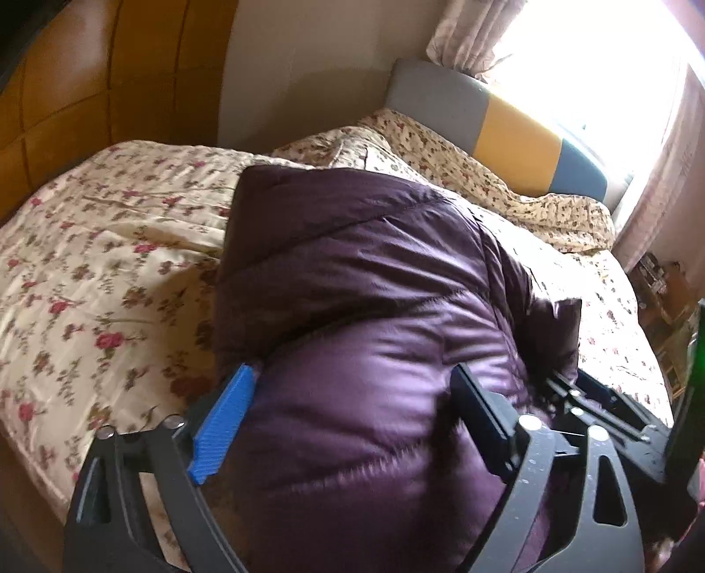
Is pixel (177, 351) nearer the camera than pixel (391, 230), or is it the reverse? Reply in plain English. Of pixel (177, 351) and pixel (391, 230), the lower depth value goes to pixel (391, 230).
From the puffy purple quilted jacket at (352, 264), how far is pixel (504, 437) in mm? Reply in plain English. Measured point to point, the puffy purple quilted jacket at (352, 264) and pixel (504, 437) are 99 millimeters apart.
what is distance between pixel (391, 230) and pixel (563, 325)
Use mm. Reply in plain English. Measured point to point, pixel (391, 230) and pixel (563, 325) are 137 millimeters apart.
